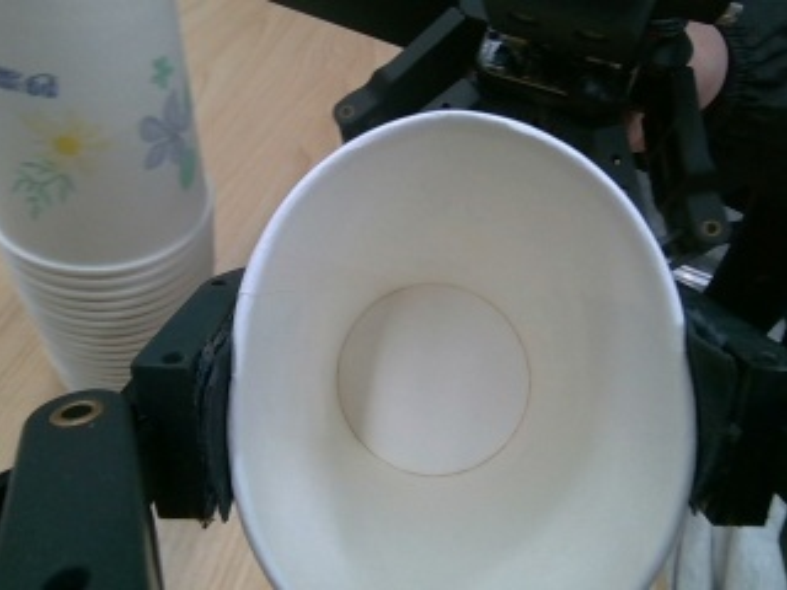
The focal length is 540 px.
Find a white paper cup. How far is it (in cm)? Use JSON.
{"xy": [466, 411], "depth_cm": 12.7}
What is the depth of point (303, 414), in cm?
9.9
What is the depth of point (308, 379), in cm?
10.4
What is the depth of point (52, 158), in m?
0.14
